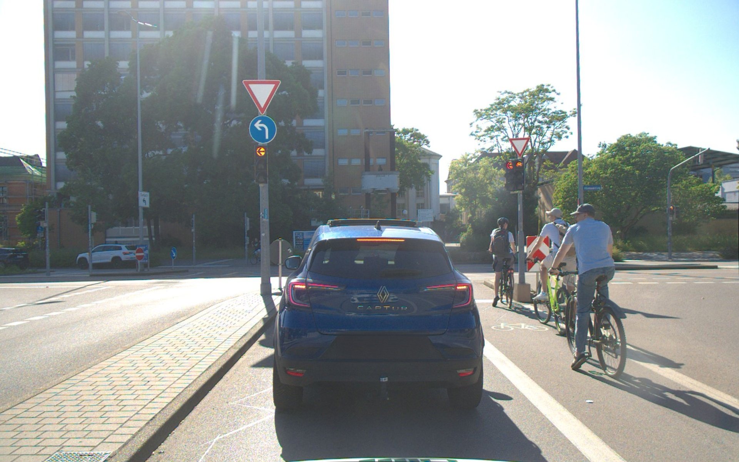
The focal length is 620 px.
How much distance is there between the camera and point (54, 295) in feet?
56.2

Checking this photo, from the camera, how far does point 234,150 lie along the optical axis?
166ft

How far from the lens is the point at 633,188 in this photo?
41457mm

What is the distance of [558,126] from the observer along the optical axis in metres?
69.6

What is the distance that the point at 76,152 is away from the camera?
50.6m

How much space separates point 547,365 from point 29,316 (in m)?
10.3

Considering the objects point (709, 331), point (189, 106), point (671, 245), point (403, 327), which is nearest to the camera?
point (403, 327)

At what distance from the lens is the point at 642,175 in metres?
42.1

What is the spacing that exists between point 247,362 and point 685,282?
529 inches

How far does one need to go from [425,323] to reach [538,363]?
2.91 m

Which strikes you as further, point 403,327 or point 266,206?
point 266,206

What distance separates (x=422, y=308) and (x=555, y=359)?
3.25 metres

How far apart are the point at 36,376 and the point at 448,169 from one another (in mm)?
74208

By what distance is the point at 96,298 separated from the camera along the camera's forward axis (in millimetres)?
15743

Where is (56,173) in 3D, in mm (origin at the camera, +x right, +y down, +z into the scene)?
(-39932, -6423, 77650)

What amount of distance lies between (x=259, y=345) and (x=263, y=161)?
46793 mm

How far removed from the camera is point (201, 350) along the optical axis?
728 cm

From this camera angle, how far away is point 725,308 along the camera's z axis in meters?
12.1

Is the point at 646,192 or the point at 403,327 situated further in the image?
the point at 646,192

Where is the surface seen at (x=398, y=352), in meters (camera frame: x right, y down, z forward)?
(0.18, 0.96, 5.01)

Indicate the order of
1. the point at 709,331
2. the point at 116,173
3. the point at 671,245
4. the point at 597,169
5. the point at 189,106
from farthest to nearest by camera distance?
the point at 116,173
the point at 189,106
the point at 597,169
the point at 671,245
the point at 709,331

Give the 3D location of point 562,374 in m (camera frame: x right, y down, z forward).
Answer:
(2.05, 1.53, 6.81)

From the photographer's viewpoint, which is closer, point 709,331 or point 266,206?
point 709,331
